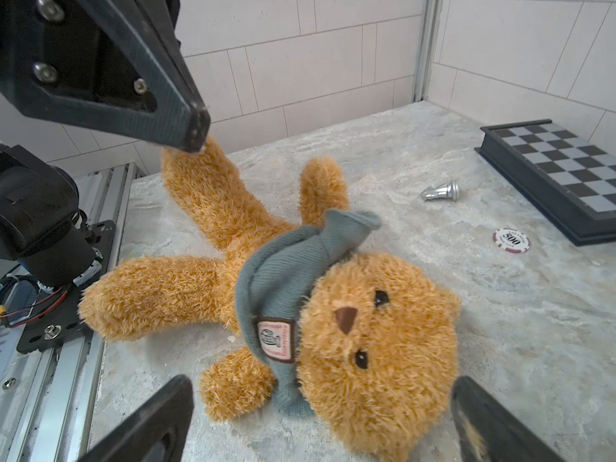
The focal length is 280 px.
From the camera's view, if a tape measure were pulled out from the round token at [509, 239] to reach the gripper, which way would it extend, right or left?

left

If a sheet slid horizontally across the camera's lens and covered the teddy bear before the round token at [509, 239], which side did it come in from, right or left?

left

If y coordinates were measured upward from the bottom edge of the photo, which of the round token at [509, 239] or the teddy bear would have the smaller y?

the teddy bear

Would the centre of the photo get closer to the chessboard at [600, 200] if the chessboard at [600, 200] were nudged slightly leftward?

yes

A robot must accept the correct claim about distance to the camera. Which does it accept: the teddy bear is nearer or the round token at [509, 239] is nearer?

the teddy bear is nearer

